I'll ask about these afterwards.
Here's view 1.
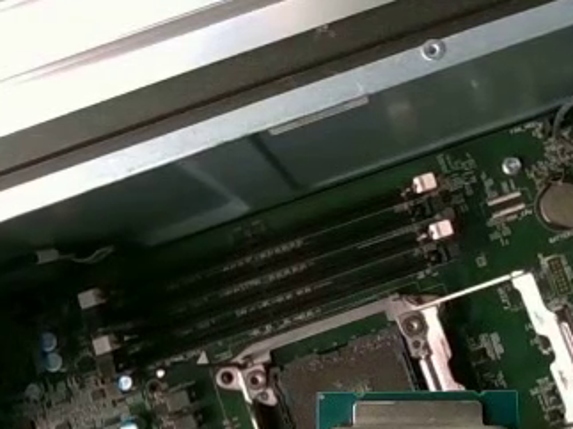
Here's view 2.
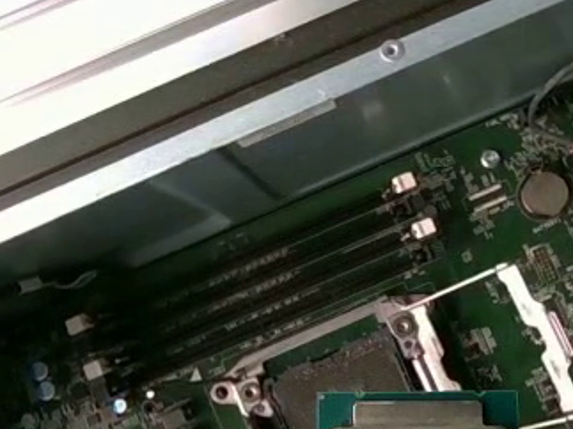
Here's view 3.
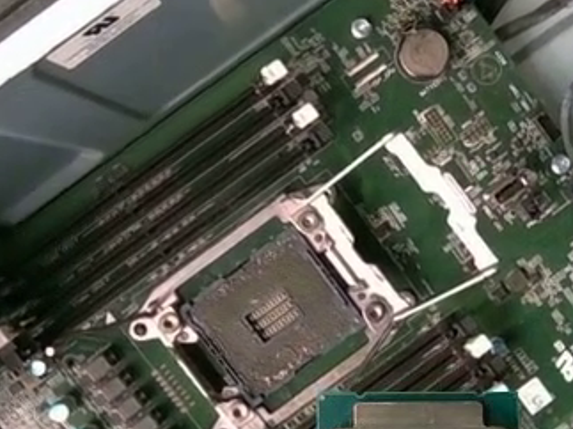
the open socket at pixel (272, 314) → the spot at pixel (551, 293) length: 5 inches.
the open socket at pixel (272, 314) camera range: 12 inches.
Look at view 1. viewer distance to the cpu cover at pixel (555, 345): 11 inches.
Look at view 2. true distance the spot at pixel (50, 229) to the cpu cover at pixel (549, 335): 8 inches.
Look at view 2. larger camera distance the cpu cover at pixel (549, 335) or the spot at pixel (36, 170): The cpu cover at pixel (549, 335).
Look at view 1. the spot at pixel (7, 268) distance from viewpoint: 11 inches.
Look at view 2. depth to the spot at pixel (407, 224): 12 inches.
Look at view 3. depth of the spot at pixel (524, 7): 12 inches.
